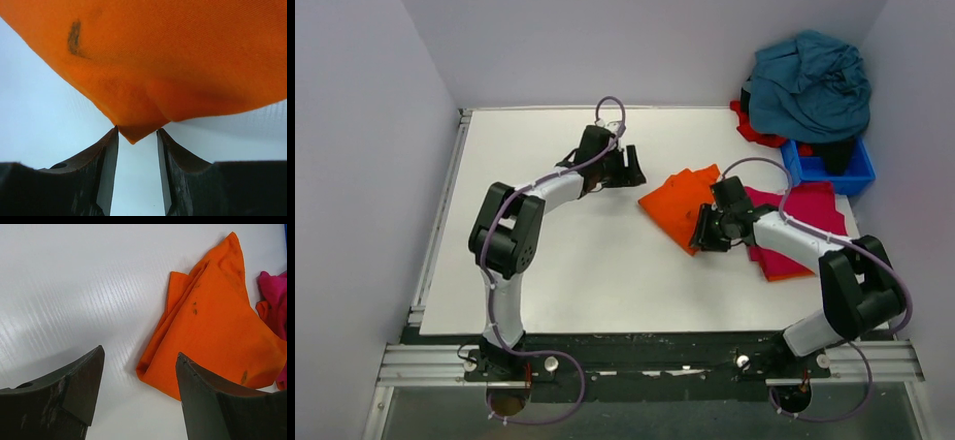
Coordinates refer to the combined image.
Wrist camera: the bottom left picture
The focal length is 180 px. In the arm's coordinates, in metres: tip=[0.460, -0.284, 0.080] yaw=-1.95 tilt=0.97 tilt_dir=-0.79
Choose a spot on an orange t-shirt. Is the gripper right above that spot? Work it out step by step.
Orange t-shirt: at (211, 328)
Where the gripper would land: (114, 350)
Error right in the picture ≈ 0.120 m
Error up in the picture ≈ 0.025 m
Picture right, in the arm's axes = (cos(yaw), sin(yaw)) = (cos(-1.95), sin(-1.95)) = (-0.370, -0.929)
Picture up, in the arm's axes = (-sin(yaw), cos(yaw)) = (0.929, -0.370)
Move = error right × picture right + error up × picture up = 0.120 × (-0.370, -0.929) + 0.025 × (0.929, -0.370) = (-0.021, -0.121) m
Target = tip + move = (0.460, -0.284) + (-0.021, -0.121) = (0.439, -0.405) m
Distance to move = √((-0.021)² + (-0.121)²) = 0.123 m
Lined up (within 0.02 m)? 0.123 ≥ 0.02, so no
